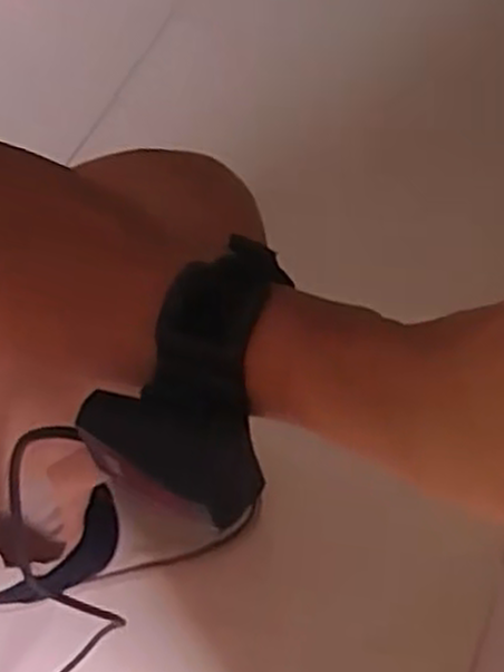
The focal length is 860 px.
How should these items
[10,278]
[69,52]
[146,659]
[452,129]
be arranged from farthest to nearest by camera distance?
[452,129], [69,52], [146,659], [10,278]

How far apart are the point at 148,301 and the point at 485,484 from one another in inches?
6.52

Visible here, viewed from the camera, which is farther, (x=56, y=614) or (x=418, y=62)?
(x=418, y=62)

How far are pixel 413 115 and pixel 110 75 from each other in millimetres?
485

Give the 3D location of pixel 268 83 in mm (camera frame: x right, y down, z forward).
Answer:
(26, -412, 1362)

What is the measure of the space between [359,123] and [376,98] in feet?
0.182

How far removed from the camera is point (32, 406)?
1.349 feet

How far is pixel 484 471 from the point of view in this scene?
266mm

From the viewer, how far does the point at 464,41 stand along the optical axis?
4.064ft

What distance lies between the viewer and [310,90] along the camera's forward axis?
4.459ft

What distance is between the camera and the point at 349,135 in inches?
55.26

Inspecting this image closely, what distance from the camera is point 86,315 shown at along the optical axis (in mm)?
369

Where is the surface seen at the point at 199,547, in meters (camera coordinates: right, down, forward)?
(-0.045, 0.179, 0.755)

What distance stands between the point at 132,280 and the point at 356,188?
115.0cm

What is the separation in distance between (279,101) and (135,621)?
904 mm

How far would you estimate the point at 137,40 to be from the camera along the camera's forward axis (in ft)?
3.856

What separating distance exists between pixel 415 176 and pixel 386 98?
0.155 meters

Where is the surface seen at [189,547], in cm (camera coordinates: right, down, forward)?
(-5.4, 18.0, 75.8)

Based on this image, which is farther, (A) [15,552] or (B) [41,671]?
(B) [41,671]

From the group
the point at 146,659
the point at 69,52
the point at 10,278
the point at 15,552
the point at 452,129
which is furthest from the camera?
the point at 452,129

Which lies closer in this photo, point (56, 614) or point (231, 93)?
point (56, 614)

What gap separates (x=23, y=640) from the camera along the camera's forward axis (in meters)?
0.775

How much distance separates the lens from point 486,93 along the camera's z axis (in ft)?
4.244
